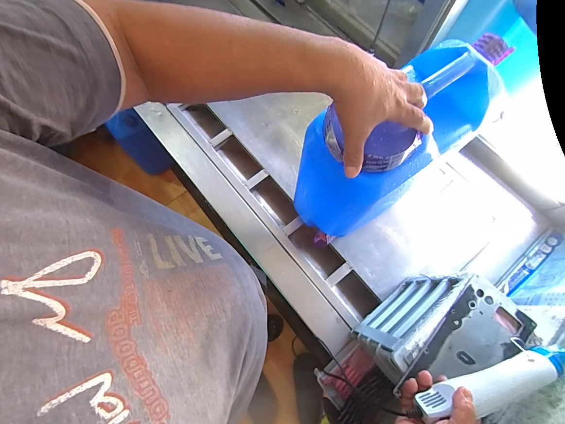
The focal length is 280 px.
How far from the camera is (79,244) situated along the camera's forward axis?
0.200 m

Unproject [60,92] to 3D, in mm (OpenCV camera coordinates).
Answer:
(-165, -89, 209)

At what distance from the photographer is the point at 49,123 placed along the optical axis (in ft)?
0.681

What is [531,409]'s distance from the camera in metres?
0.401

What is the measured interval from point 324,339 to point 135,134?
1109 mm

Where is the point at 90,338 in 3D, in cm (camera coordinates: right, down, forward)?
(-13.1, 8.6, 19.2)

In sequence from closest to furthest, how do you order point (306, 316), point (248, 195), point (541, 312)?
point (541, 312), point (306, 316), point (248, 195)

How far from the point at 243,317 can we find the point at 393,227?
1.916 ft

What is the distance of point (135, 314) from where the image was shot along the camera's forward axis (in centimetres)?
23.7

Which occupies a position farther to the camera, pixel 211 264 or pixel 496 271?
pixel 496 271

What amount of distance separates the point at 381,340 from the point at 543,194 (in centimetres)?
67.3

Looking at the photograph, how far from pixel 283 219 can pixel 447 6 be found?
0.687 metres

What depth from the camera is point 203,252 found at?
35.7 cm

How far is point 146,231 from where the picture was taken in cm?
28.5

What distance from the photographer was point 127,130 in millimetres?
1195

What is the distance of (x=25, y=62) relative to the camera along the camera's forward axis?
190 mm

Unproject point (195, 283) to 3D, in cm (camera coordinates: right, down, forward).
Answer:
(-9.7, 8.0, 31.4)

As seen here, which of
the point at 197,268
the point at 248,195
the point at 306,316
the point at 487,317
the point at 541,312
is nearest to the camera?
the point at 197,268

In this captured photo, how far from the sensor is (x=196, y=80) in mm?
272

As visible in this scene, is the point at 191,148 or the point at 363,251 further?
the point at 191,148

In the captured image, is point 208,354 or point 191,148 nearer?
point 208,354

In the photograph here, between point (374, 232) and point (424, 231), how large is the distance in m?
0.147

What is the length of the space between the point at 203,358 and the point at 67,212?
7.04 inches
